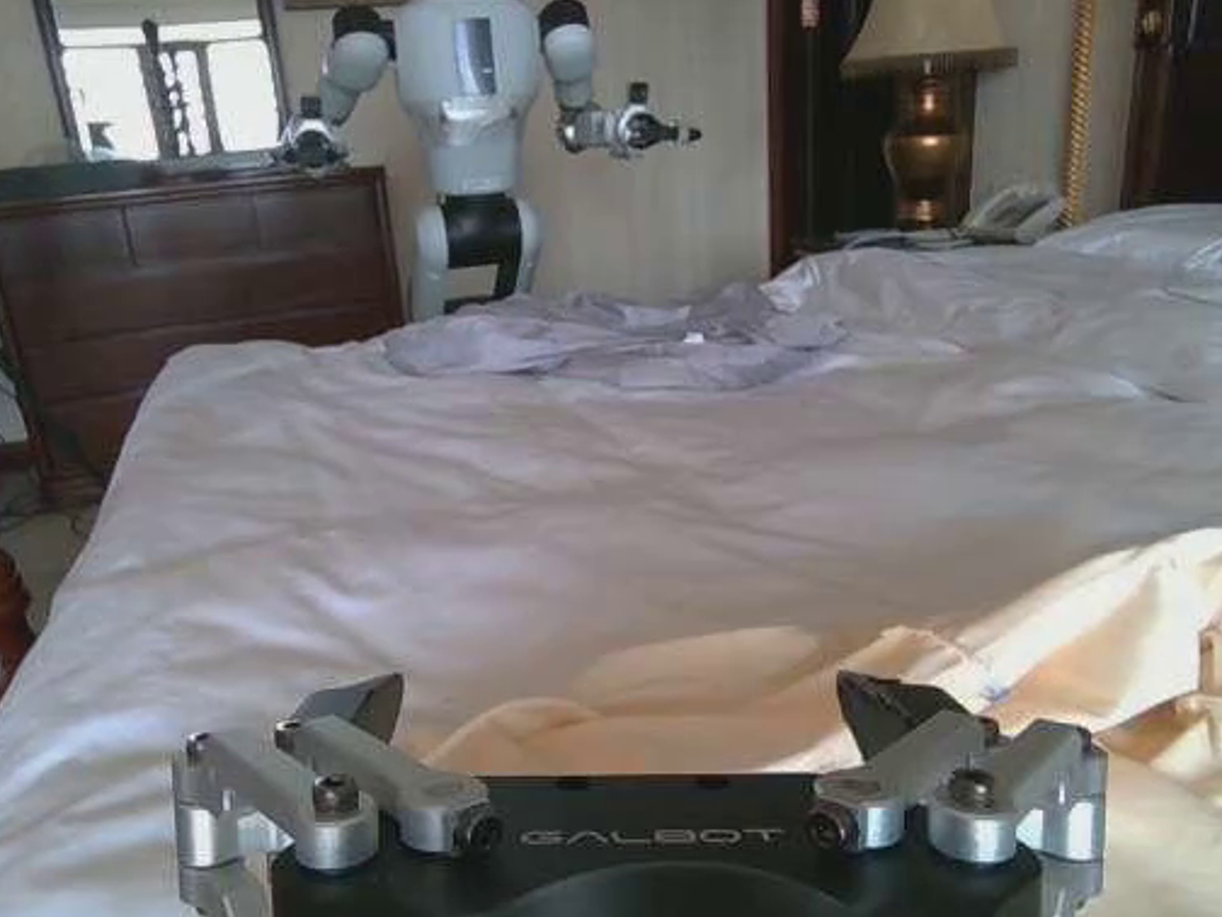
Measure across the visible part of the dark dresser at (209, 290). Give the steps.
Real size ≈ 116.8 cm
Edge pixels: (6, 349), (391, 239)
Size in pixels = √((391 - 6)² + (349 - 239)²) = 400 px
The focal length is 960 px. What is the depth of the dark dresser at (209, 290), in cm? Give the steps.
Distance = focal length × real size / size in pixels = 960 × 116.8 / 400 = 280.3 cm
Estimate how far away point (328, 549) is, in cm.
71.7
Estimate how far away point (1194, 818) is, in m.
0.395
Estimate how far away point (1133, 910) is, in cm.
36.6
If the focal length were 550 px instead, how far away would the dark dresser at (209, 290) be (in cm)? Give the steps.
Distance = focal length × real size / size in pixels = 550 × 116.8 / 400 = 160.6 cm
